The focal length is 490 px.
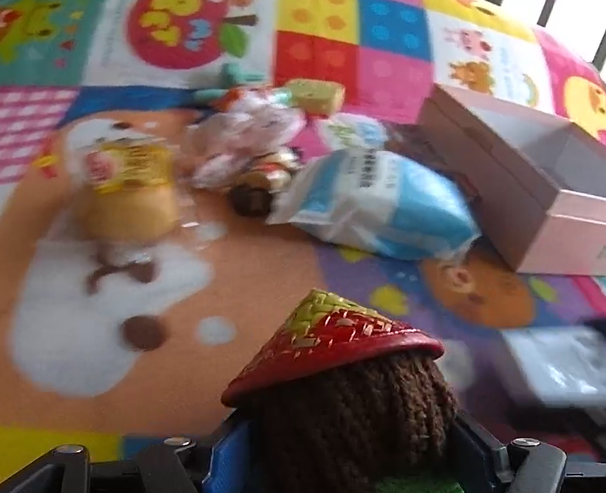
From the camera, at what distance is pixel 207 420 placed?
0.18m

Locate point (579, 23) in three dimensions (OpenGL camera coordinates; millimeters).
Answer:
(1688, 1471, -2532)

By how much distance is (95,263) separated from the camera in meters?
0.24

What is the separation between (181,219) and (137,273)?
5.5 centimetres

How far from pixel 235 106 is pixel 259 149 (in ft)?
0.11

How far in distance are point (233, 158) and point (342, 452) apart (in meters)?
0.22

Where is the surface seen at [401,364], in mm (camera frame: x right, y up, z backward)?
(26, -31, -125)

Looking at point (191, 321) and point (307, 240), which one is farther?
point (307, 240)

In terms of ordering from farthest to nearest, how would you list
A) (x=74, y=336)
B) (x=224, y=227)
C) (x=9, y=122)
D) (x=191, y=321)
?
(x=9, y=122) → (x=224, y=227) → (x=191, y=321) → (x=74, y=336)

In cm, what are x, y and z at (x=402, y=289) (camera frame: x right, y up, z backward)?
(5.7, -2.4, -27.6)

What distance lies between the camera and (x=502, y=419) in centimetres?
20.8

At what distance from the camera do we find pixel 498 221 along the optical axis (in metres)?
0.33

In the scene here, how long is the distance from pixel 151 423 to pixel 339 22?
20.12 inches

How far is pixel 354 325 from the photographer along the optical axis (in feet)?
0.44

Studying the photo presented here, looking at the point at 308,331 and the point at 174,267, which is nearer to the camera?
the point at 308,331

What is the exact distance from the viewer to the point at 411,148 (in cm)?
39.9

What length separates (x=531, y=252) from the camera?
306mm

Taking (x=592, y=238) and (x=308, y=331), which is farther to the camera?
(x=592, y=238)

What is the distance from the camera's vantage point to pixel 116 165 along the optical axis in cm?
25.1

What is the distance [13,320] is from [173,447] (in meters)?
0.15

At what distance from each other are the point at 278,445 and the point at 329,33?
517mm

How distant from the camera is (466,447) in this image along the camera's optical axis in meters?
0.10

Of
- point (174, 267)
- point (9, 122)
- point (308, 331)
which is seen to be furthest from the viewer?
point (9, 122)
